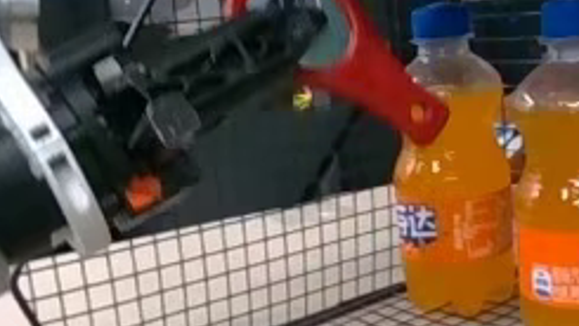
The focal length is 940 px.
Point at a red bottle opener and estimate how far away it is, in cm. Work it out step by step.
Pixel: (348, 62)
Edge pixels: (308, 86), (367, 21)
Span in pixels = sqrt((367 - 308)^2 + (86 - 21)^2) = 88 px
Actual span: about 3.5 cm
Depth = focal length * actual span / span in pixels = 940 * 3.5 / 88 = 37.4 cm
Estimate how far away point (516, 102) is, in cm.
41.1
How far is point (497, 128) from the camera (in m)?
0.475
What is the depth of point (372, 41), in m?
0.364
